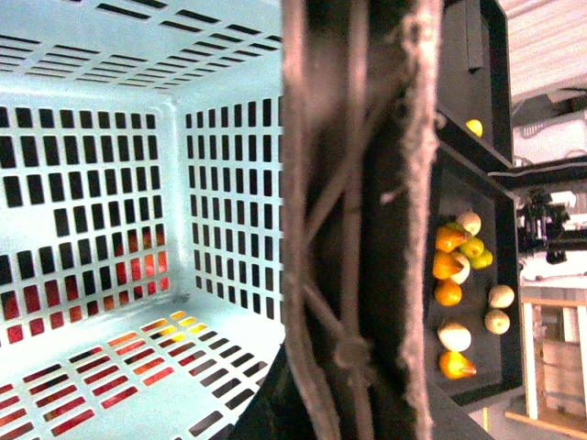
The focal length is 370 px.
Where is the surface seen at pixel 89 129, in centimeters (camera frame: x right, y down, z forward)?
(-16.3, -7.6, 29.1)

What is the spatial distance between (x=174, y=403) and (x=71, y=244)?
0.150 metres

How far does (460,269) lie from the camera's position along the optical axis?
1031 mm

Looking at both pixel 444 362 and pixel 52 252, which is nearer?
pixel 52 252

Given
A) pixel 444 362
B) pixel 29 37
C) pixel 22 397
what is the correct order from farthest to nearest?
1. pixel 444 362
2. pixel 22 397
3. pixel 29 37

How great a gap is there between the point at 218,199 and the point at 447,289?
88.0cm

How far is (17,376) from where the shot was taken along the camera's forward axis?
0.279 meters

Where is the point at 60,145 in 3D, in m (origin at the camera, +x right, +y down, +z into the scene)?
(-0.177, -0.061, 0.276)

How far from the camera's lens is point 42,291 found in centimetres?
28.8

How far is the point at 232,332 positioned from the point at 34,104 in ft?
0.778

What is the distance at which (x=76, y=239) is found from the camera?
0.298 meters

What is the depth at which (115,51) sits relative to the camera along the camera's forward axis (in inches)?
8.39

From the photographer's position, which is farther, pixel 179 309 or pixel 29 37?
pixel 179 309

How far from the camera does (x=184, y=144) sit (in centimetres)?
33.8

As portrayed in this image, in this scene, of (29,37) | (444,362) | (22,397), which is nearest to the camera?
(29,37)

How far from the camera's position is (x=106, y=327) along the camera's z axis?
1.063ft

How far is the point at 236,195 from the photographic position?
31.5 centimetres

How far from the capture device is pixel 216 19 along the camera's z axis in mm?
197

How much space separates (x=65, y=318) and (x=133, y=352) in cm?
6.2

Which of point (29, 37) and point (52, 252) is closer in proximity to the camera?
point (29, 37)

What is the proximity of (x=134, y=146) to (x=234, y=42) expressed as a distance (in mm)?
154

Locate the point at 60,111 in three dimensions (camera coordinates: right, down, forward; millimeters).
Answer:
(-178, -87, 277)

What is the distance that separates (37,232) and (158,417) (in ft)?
0.546
